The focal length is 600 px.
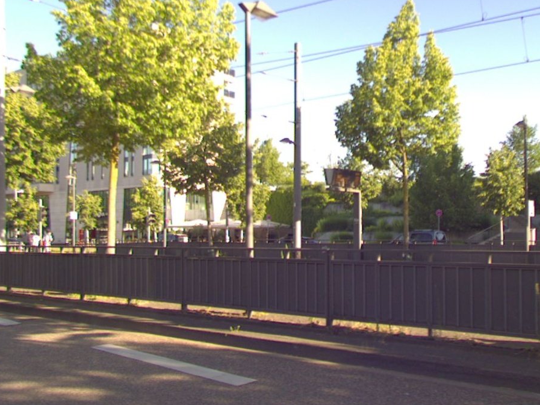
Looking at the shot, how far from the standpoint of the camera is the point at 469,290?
616 centimetres

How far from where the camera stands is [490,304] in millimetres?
6018

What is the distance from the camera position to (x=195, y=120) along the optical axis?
11.3 meters

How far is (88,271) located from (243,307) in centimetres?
390

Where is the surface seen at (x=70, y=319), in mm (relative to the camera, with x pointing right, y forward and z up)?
(-3190, 10137, -1851)

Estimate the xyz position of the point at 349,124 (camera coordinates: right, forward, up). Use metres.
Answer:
(2.76, 20.51, 2.61)

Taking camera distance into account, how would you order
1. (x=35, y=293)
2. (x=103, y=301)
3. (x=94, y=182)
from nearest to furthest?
(x=103, y=301) → (x=35, y=293) → (x=94, y=182)

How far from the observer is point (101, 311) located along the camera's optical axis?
33.9ft

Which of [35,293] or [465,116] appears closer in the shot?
[35,293]

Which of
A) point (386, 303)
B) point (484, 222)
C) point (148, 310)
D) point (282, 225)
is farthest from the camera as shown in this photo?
point (282, 225)

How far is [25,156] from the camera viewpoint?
129 feet

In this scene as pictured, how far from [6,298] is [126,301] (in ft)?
11.0

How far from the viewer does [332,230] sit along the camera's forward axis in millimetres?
55638

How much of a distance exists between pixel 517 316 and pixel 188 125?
24.0 ft

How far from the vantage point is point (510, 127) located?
53558 millimetres

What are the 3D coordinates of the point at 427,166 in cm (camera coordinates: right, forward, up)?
(1268, 4728, 281)

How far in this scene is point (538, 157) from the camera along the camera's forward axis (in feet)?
167

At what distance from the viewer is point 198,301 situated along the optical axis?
30.2ft

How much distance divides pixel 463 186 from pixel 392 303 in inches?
1513

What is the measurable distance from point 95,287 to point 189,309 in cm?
241

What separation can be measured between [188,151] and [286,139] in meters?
4.63

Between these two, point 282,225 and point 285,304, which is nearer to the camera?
point 285,304
